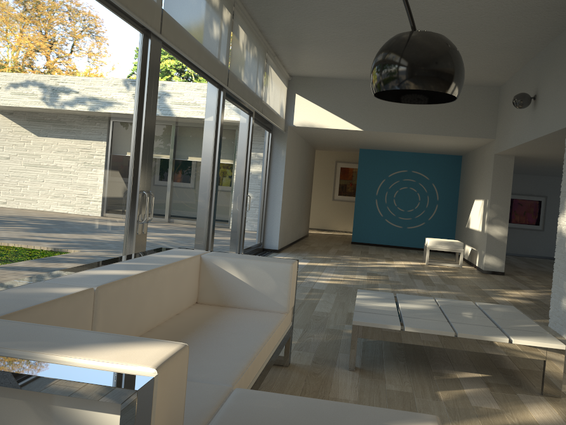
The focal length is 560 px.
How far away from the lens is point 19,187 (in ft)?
8.81

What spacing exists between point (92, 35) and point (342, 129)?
22.1 ft

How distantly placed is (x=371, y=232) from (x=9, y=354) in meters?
11.9

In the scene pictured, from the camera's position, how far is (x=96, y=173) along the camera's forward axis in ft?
11.2

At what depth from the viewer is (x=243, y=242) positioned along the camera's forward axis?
25.7 feet

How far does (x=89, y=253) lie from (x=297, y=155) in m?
8.03

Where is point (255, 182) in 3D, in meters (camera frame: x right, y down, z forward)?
(-0.44, -0.47, 8.87)

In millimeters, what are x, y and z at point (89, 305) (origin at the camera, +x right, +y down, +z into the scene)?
(-677, 325, 1979)

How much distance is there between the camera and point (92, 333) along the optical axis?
1.42 metres

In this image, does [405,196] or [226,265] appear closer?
[226,265]

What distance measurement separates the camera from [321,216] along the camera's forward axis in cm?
1690

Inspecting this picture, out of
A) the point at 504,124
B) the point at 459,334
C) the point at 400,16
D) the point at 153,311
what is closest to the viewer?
the point at 153,311

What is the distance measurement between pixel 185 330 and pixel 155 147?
2.03 metres

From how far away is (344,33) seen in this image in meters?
6.86

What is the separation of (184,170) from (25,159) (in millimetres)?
2316

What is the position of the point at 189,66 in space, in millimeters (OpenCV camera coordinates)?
(-808, -1260, 4840)

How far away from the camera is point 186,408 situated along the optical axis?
1711 mm

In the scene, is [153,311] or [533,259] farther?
[533,259]

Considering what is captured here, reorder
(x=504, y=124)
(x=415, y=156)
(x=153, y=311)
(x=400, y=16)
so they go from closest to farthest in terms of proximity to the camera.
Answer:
(x=153, y=311) → (x=400, y=16) → (x=504, y=124) → (x=415, y=156)

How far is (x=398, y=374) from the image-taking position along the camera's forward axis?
11.3 ft

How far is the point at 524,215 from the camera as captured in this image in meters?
13.4

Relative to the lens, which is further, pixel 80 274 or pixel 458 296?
pixel 458 296

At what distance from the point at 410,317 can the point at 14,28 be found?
2770mm
